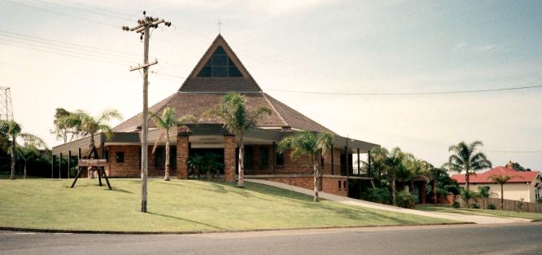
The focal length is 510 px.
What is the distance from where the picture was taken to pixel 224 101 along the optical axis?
3659 cm

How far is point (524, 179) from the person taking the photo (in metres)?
68.9

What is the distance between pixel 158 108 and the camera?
154 ft

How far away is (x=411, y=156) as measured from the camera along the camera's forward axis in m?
45.7

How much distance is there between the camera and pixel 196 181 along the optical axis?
35969 millimetres

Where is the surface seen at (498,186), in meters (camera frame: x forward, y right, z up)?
(71.06, 31.74, -8.18)

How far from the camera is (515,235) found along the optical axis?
72.0 ft

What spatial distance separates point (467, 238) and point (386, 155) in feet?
81.5

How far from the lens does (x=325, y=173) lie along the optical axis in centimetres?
4466

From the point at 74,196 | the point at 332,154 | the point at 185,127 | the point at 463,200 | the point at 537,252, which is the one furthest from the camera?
the point at 463,200

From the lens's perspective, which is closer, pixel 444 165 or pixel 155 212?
pixel 155 212

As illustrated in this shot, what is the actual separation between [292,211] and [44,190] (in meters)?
13.7

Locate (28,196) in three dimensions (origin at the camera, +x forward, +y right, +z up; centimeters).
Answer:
(2528, -1206, -343)

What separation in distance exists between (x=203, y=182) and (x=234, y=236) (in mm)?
16866

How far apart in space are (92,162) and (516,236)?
22478 millimetres

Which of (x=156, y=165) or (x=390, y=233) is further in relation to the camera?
(x=156, y=165)

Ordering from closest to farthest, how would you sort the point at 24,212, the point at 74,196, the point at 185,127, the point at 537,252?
1. the point at 537,252
2. the point at 24,212
3. the point at 74,196
4. the point at 185,127

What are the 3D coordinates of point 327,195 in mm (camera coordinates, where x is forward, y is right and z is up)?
(39625, 4401, -5320)

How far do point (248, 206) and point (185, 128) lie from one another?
10.5m

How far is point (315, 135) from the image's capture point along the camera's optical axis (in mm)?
41438

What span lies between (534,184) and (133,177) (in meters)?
54.9

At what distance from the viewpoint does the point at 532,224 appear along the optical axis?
3153 cm

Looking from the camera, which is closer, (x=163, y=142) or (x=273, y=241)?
(x=273, y=241)
